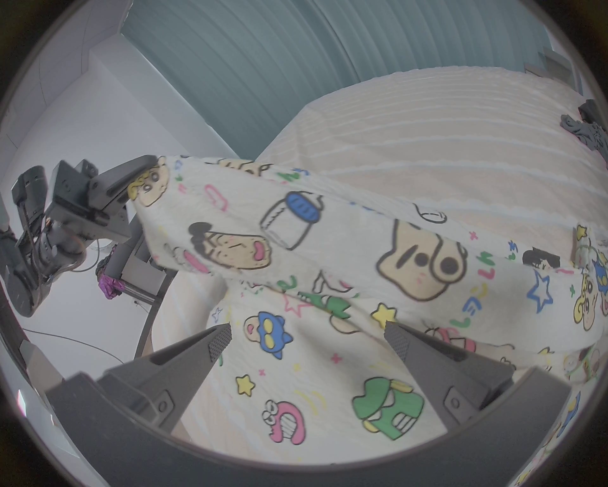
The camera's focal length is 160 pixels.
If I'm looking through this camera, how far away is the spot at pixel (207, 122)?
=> about 1503 mm
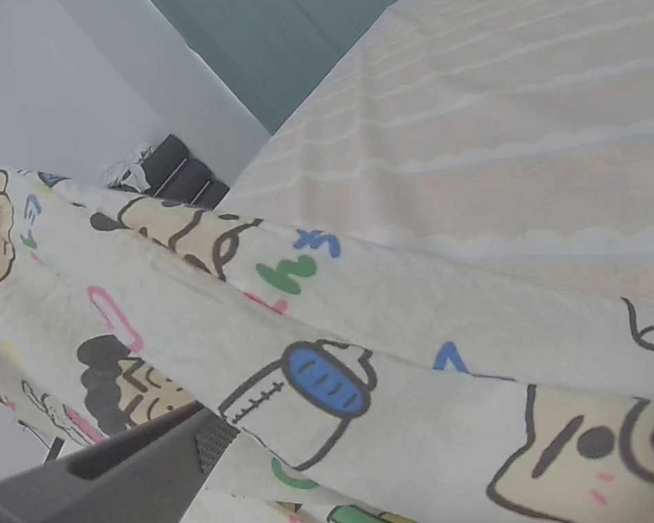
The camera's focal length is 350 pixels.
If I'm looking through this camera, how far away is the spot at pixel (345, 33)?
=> about 1418 mm
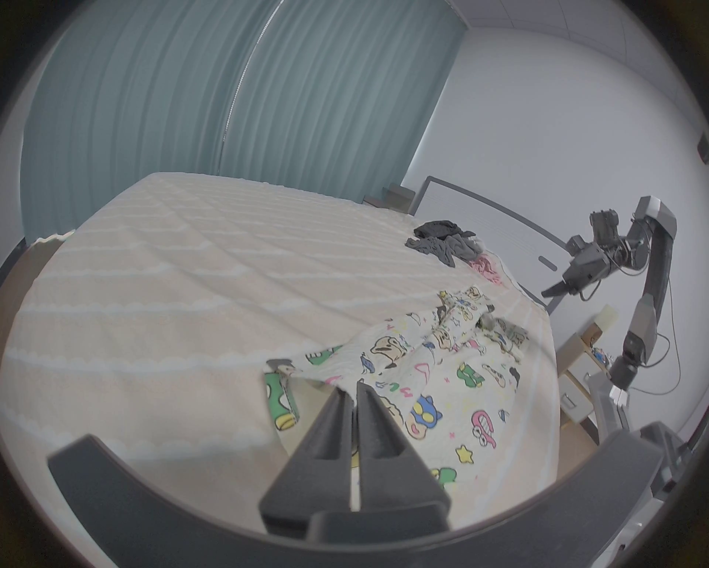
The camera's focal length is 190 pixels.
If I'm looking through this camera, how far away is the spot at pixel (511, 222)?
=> about 1125 mm
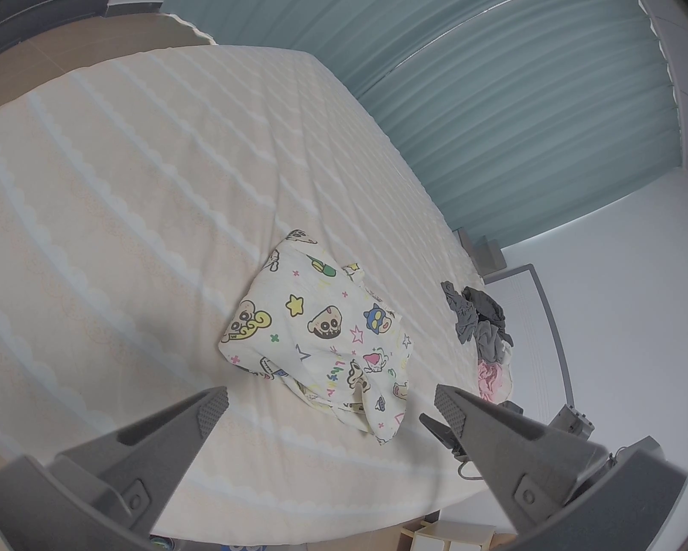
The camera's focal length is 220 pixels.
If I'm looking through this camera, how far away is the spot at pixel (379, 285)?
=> about 454 mm
